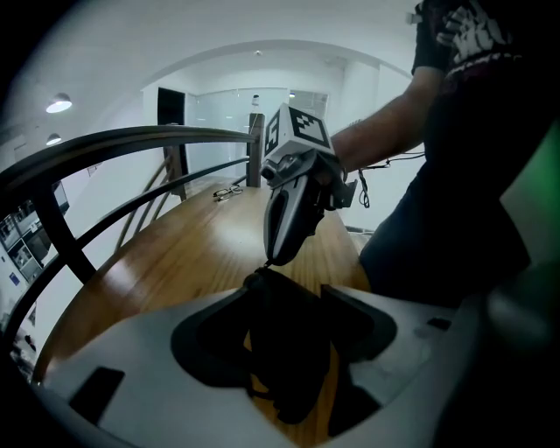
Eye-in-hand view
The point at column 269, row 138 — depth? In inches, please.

About 6.2 in.

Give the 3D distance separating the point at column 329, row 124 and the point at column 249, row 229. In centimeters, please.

Around 333.2 cm.

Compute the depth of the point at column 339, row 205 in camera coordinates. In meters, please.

I'd say 0.180 m.

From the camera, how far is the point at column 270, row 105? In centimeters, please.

251.9 cm or so.

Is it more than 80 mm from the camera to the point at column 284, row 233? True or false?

True

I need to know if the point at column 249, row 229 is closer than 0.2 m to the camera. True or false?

False

